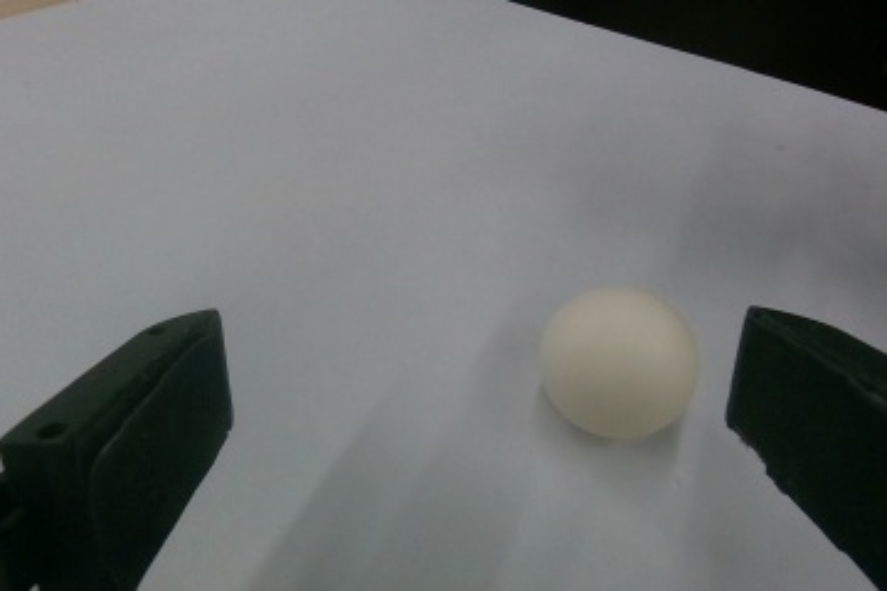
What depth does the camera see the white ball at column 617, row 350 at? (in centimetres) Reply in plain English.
The camera is separated from the white ball at column 617, row 350 by 13.0 cm.
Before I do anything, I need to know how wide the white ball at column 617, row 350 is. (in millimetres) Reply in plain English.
The estimated width of the white ball at column 617, row 350 is 38 mm.
